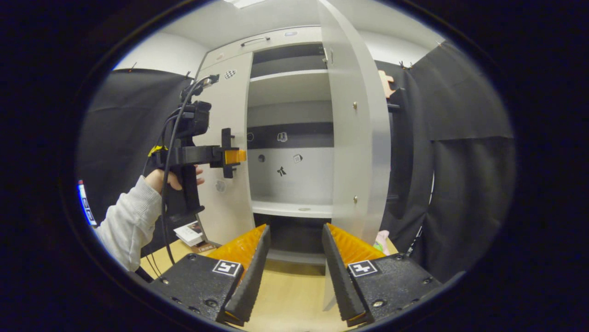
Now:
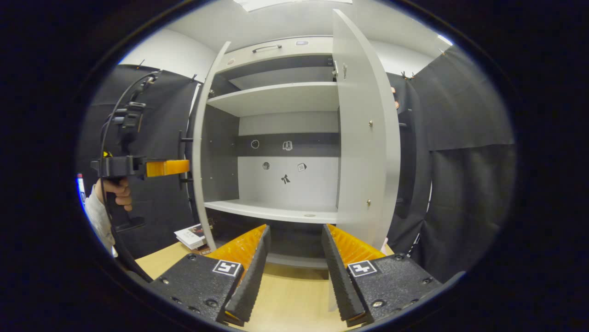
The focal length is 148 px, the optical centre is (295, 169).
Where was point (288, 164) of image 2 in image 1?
[283, 156]
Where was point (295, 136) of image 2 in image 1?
[290, 127]
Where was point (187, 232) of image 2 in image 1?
[186, 229]
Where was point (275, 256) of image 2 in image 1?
[273, 252]
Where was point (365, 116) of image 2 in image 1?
[350, 98]
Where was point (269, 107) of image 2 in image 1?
[261, 99]
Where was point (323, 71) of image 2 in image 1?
[314, 60]
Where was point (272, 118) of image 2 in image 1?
[265, 110]
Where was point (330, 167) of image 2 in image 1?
[326, 158]
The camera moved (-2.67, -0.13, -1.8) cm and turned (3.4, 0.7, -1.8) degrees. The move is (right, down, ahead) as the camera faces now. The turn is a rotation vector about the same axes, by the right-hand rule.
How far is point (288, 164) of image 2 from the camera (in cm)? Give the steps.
Match in image 1: (283, 156)
Lens distortion: small
Corrected for the turn = (283, 156) rotated by (-3.4, -0.7, 1.8) degrees = (281, 164)
Disparity in x = 281 - 288 = -7 px, too small to triangulate
Depth ≈ 65.1 cm
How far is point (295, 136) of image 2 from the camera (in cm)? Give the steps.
Match in image 1: (290, 127)
Lens distortion: too large to triangulate
Depth ≈ 63.2 cm
